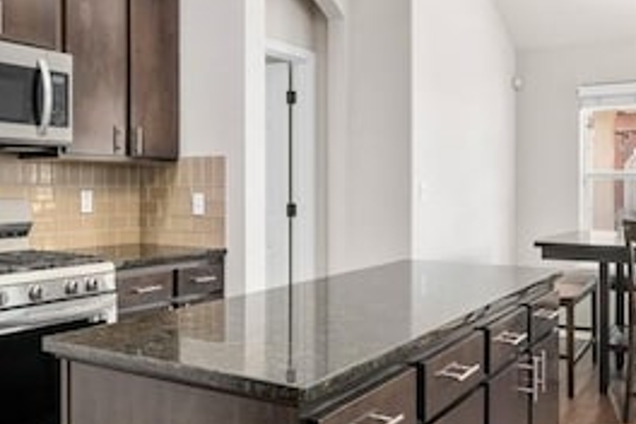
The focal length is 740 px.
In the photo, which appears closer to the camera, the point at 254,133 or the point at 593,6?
the point at 254,133

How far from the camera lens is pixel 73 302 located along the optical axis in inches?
113

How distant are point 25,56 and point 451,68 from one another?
9.76 feet

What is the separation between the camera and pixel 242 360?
146 cm

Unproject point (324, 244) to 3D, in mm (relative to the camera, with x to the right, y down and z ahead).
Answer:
(38, 211, 4873)

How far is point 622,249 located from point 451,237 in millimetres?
1158

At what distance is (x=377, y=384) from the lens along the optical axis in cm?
155

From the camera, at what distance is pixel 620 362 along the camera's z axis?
5.04m

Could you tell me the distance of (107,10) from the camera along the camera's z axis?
141 inches

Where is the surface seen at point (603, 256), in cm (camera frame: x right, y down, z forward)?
(168, 26, 437)

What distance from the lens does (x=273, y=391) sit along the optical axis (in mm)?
1311

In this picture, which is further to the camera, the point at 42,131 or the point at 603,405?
the point at 603,405

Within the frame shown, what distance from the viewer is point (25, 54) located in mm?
3090

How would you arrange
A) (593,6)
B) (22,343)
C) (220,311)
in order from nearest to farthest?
(220,311) → (22,343) → (593,6)

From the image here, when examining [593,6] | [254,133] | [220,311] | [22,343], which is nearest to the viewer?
[220,311]

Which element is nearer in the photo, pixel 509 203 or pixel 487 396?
pixel 487 396

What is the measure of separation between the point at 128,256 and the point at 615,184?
173 inches

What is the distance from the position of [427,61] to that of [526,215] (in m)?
2.33

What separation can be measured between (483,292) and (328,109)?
9.15ft

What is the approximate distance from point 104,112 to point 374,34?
1.88 metres

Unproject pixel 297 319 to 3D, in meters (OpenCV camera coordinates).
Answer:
(-0.05, 0.27, 1.89)

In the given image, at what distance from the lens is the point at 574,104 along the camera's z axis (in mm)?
6265

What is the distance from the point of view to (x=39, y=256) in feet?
10.2
